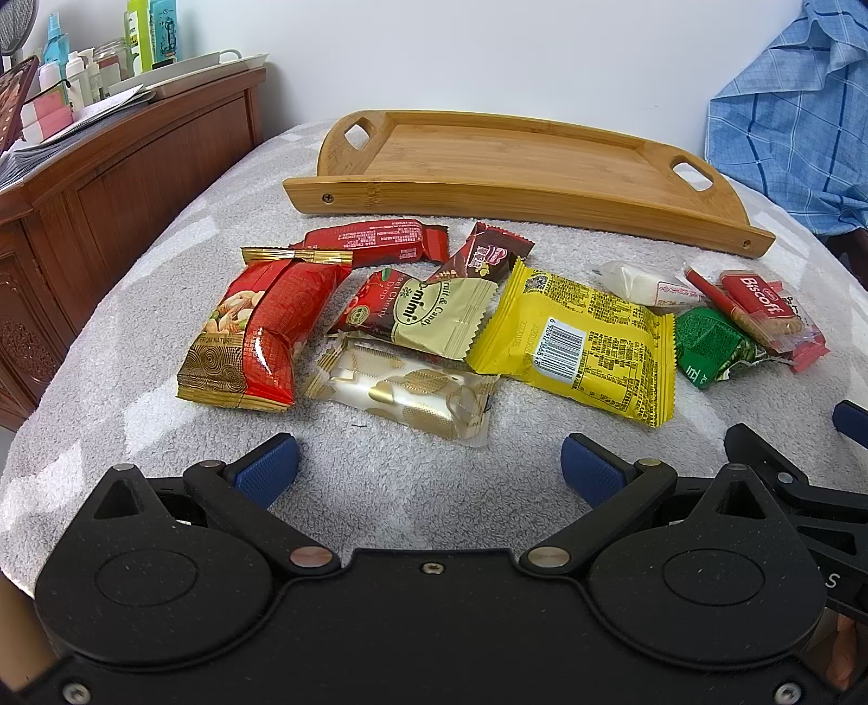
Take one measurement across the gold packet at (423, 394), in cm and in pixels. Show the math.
Physical size: about 7.0 cm
Opposite edges: (317, 366), (485, 411)
Size in pixels = sqrt((485 - 317)^2 + (411 - 366)^2) = 174 px
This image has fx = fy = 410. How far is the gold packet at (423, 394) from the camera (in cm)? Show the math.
Distance from the camera = focal length * physical size / size in pixels = 410 * 7.0 / 174 = 16.5 cm
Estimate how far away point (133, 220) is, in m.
0.31
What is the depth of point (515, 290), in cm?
19.1
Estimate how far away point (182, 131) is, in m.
0.35
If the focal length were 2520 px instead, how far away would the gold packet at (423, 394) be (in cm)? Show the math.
Distance from the camera = focal length * physical size / size in pixels = 2520 * 7.0 / 174 = 101.4 cm
